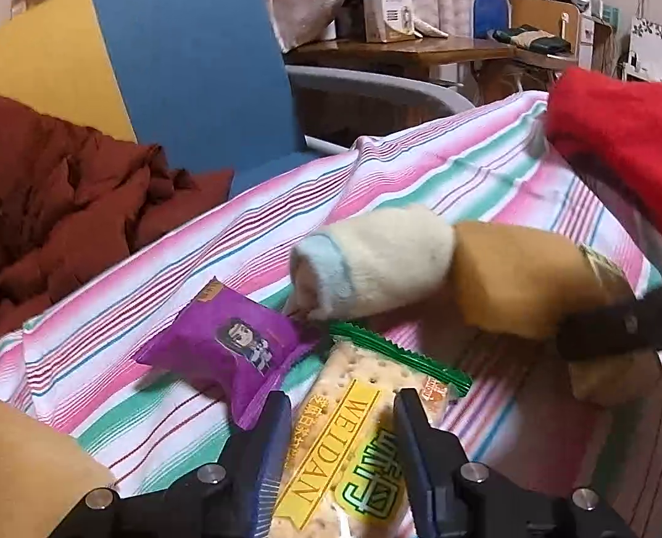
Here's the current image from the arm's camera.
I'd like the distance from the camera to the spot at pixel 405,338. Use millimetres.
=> 165 millimetres.
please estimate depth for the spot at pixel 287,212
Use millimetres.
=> 257 millimetres.
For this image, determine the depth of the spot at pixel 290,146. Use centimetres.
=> 84.6 centimetres.
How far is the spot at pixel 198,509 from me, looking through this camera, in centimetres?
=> 6.1 centimetres.
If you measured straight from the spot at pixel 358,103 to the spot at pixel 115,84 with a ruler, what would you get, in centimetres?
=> 55.1 centimetres.
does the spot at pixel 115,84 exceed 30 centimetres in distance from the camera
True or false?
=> True.
